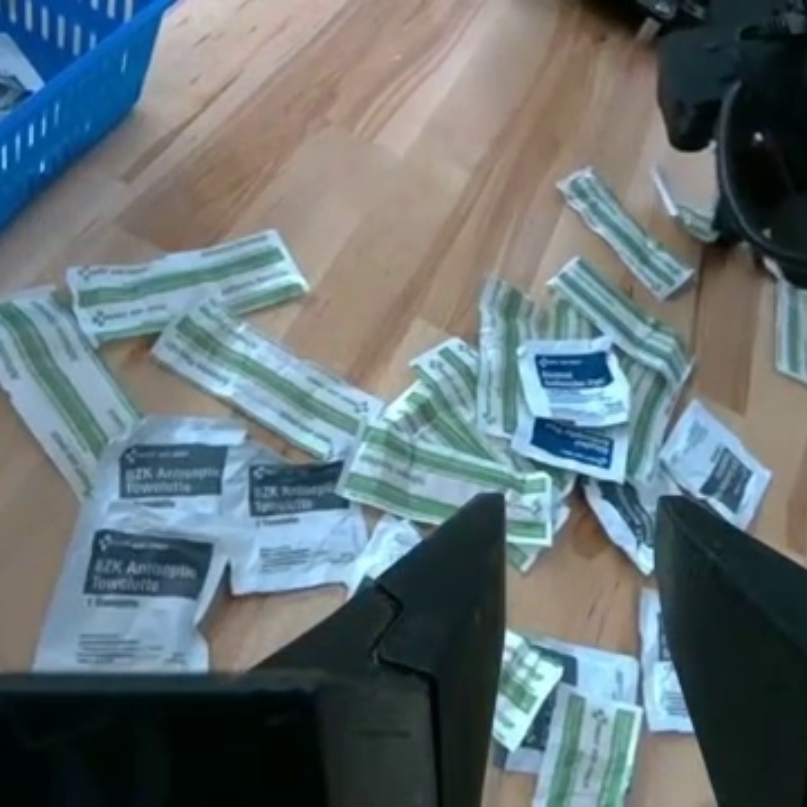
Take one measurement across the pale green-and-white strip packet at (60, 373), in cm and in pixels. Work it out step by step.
True size ~ 3.2 cm
Edges: (13, 407), (92, 352)
Size in pixels = sqrt((92 - 13)**2 + (407 - 352)**2) = 96 px
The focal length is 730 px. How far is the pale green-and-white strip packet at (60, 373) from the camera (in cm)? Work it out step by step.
Distance = focal length * true size / size in pixels = 730 * 3.2 / 96 = 24.3 cm
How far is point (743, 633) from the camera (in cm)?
7.4
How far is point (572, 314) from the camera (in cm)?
36.7
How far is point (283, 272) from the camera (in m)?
0.313
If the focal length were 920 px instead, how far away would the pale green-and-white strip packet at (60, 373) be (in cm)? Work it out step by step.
Distance = focal length * true size / size in pixels = 920 * 3.2 / 96 = 30.7 cm
